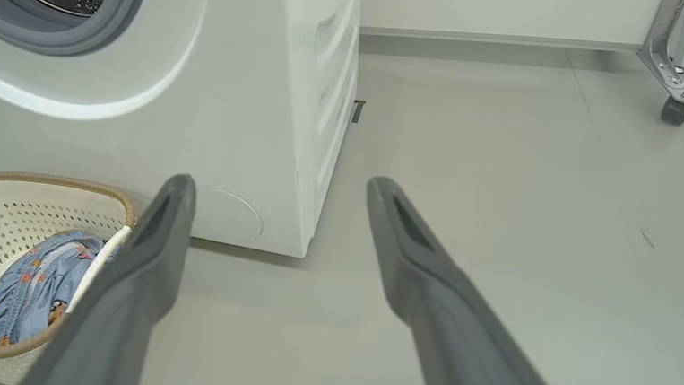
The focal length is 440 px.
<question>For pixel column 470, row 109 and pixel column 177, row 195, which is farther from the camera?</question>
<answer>Pixel column 470, row 109.</answer>
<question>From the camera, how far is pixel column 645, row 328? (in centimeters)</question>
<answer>Approx. 57.1 cm.</answer>
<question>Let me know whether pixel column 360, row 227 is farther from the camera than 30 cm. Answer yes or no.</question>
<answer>Yes.</answer>
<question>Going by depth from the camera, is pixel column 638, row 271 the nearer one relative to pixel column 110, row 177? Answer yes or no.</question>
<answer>No.</answer>
